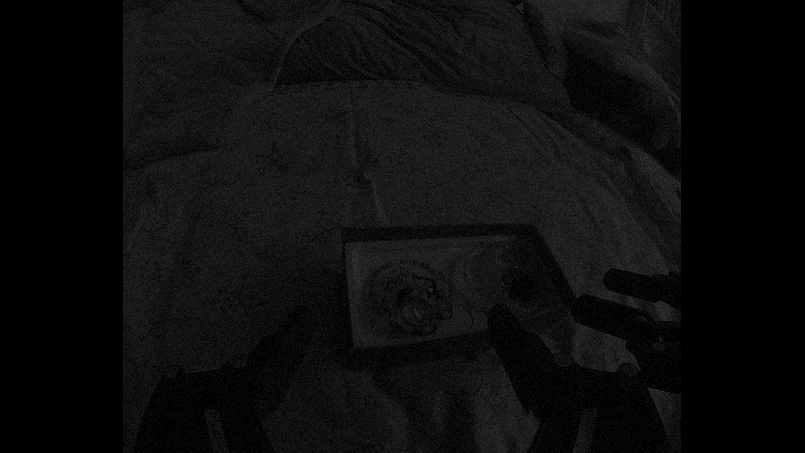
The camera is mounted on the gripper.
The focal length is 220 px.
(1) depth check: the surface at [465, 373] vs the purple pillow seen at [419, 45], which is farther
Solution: purple pillow seen at [419, 45]
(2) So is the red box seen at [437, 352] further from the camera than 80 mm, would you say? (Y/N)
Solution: Y
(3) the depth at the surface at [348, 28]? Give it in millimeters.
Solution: 430
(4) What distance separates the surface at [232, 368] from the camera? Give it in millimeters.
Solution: 61
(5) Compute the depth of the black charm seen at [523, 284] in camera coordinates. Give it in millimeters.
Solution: 191
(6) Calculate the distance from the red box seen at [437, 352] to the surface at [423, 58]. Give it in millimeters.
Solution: 595
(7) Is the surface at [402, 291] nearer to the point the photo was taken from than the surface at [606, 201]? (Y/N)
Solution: Y
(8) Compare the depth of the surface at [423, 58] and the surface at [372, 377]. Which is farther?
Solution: surface at [423, 58]
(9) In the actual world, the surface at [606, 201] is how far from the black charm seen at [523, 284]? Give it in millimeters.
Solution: 331
